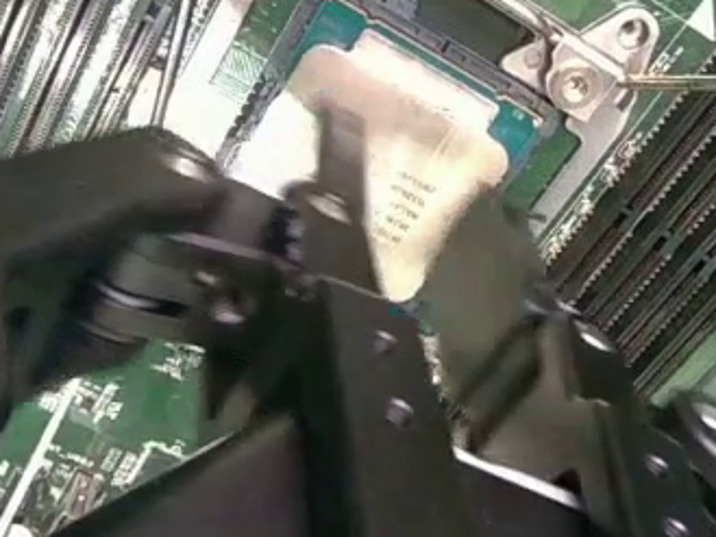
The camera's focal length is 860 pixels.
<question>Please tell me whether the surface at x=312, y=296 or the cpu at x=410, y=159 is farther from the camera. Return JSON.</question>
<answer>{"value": "cpu at x=410, y=159"}</answer>
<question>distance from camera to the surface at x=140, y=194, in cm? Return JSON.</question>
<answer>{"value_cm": 9.7}</answer>
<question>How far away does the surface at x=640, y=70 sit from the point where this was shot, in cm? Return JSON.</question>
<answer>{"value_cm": 15.7}</answer>
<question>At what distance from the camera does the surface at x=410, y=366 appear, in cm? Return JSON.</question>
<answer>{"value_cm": 8.8}</answer>
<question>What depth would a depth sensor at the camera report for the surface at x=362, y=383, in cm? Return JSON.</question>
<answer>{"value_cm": 8.2}</answer>
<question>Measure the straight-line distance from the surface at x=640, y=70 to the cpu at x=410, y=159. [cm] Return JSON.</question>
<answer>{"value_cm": 4.5}</answer>
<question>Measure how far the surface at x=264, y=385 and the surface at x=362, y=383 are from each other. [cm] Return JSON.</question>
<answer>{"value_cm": 1.9}</answer>
